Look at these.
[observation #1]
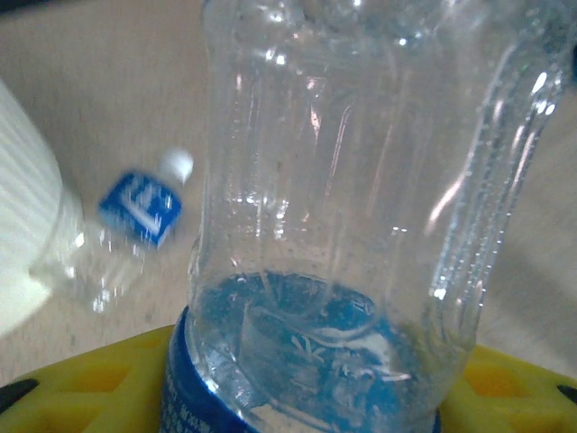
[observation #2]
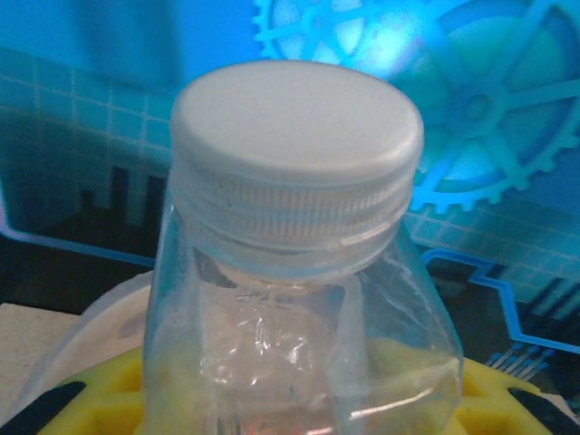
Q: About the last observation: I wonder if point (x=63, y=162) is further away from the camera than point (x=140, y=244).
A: Nope.
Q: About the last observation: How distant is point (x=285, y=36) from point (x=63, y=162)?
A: Best guess: 30.0 centimeters.
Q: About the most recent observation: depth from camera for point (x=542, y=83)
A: 38.5 centimeters.
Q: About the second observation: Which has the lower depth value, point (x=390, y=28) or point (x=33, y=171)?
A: Point (x=390, y=28) is the nearer one.
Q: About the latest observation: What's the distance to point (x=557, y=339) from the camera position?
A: Depth: 65.1 centimeters.
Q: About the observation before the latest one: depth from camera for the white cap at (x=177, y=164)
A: I'd estimate 33.2 centimeters.
